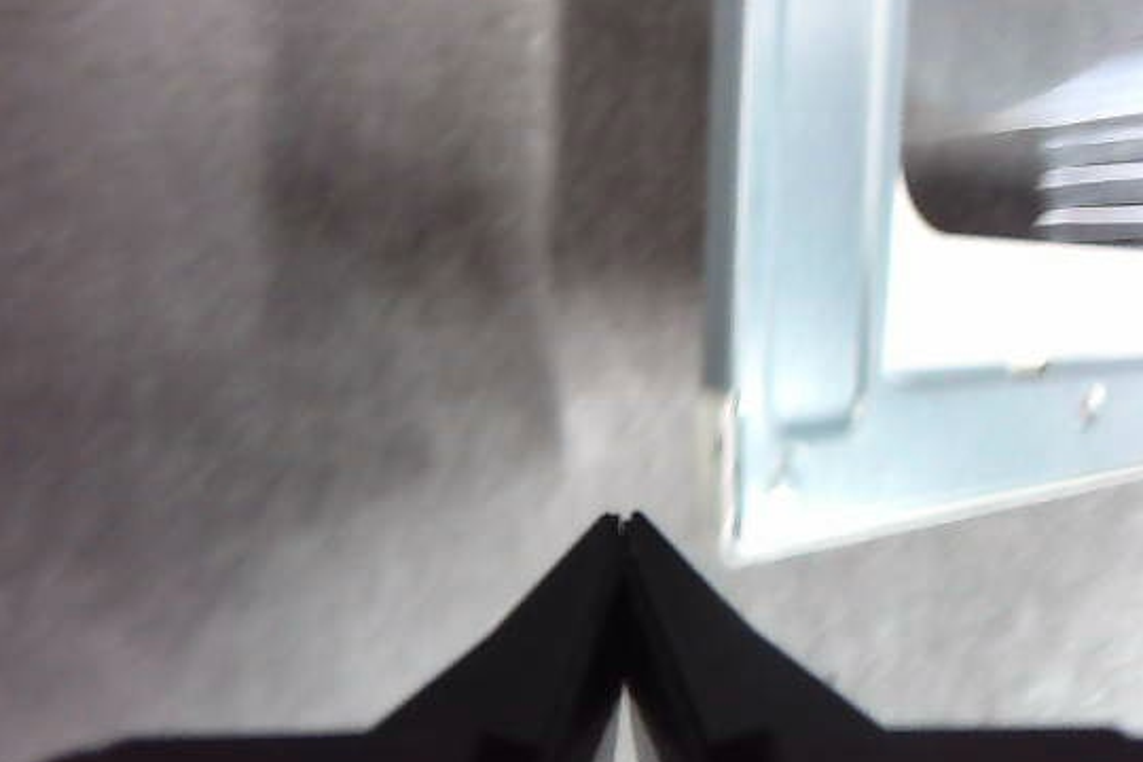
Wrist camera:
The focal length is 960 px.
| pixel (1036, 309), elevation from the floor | 1.7 in |
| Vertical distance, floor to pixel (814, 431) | 1.8 in |
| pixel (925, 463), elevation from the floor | 1.8 in |
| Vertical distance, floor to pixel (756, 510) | 1.8 in |
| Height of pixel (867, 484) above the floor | 1.8 in |
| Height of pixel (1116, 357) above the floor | 1.7 in |
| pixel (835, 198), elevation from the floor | 1.7 in |
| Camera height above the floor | 5.1 in |
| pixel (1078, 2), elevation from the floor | 0.0 in |
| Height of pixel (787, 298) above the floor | 1.7 in |
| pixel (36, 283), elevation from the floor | 0.0 in |
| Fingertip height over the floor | 1.4 in |
